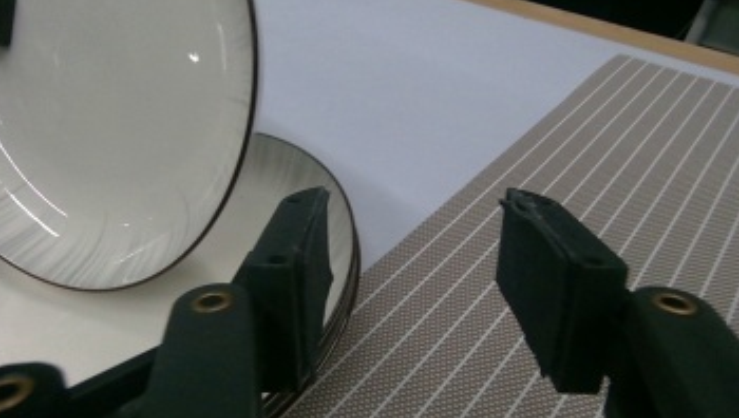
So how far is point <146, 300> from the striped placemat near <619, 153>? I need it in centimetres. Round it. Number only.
28
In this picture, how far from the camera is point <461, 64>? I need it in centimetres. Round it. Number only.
38
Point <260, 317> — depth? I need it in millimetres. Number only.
76
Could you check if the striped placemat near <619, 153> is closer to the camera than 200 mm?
No.
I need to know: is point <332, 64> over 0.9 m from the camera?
No.
